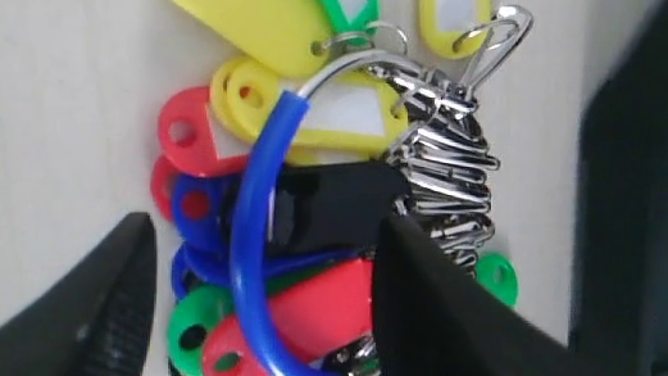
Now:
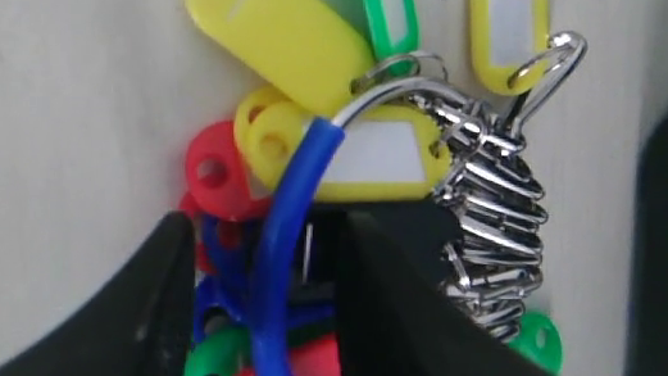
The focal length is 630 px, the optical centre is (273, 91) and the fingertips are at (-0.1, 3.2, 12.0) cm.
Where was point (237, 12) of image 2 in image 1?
out of view
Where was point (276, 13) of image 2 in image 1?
out of view
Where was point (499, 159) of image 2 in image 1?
[451, 122]
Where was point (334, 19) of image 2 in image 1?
out of view
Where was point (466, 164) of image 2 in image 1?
[418, 129]
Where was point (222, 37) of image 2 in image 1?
[193, 8]
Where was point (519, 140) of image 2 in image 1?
[472, 102]
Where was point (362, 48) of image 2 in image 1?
[321, 17]
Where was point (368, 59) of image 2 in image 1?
[327, 27]
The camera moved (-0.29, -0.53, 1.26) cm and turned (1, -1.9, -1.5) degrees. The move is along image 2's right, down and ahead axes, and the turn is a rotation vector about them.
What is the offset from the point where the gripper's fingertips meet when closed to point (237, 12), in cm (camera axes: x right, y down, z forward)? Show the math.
Same point in image 1: out of view, so can't triangulate
Depth ≈ 12.9 cm
Right of the camera = (x - centre x) × depth / focal length = (237 - 273) × 12.9 / 630 = -0.7 cm
Down from the camera = (y - centre y) × depth / focal length = (12 - 91) × 12.9 / 630 = -1.6 cm
Offset = (right, down, depth) - fingertips = (-0.7, -1.6, 12.9) - (-0.1, 3.2, 12.0) = (-0.6, -4.8, 0.9) cm
Would the fingertips close on that exact spot? no
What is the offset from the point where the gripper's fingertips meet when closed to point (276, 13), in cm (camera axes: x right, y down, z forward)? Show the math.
Same point in image 1: out of view, so can't triangulate
Depth ≈ 13.1 cm
Right of the camera = (x - centre x) × depth / focal length = (276 - 273) × 13.1 / 630 = 0.1 cm
Down from the camera = (y - centre y) × depth / focal length = (13 - 91) × 13.1 / 630 = -1.6 cm
Offset = (right, down, depth) - fingertips = (0.1, -1.6, 13.1) - (-0.1, 3.2, 12.0) = (0.2, -4.8, 1.1) cm
Would the fingertips close on that exact spot? no
